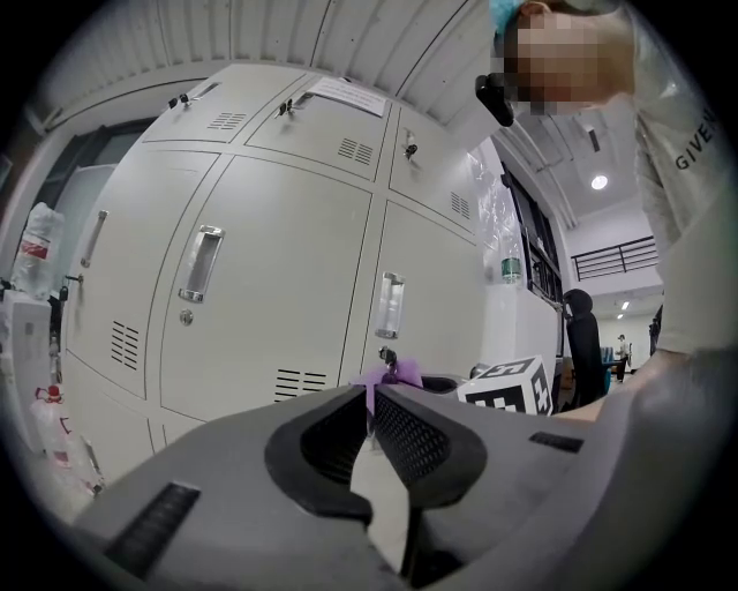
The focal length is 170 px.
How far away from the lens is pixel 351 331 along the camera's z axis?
0.828ft

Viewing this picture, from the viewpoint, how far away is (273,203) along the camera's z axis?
0.758 feet

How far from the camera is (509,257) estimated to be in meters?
0.480

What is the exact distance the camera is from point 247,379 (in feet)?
0.620

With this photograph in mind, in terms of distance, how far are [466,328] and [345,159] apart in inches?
16.90

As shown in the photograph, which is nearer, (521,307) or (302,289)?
(302,289)

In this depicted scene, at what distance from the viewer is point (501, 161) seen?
2.550m

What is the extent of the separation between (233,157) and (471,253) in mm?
537

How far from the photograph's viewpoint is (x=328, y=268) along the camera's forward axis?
252 millimetres

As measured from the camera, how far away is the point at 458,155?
464mm

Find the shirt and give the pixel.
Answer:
(692, 128)

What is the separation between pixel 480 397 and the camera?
4.95 inches

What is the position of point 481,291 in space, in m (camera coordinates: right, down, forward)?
(0.273, -0.010, 0.385)

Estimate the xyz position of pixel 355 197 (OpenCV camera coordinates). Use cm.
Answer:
(-2.5, -17.4, 28.6)

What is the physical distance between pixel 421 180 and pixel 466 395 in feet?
1.409

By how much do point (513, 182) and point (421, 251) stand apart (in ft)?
15.333

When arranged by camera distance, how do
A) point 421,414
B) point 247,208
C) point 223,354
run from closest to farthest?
point 421,414 < point 223,354 < point 247,208

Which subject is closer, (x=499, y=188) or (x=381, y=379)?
(x=381, y=379)
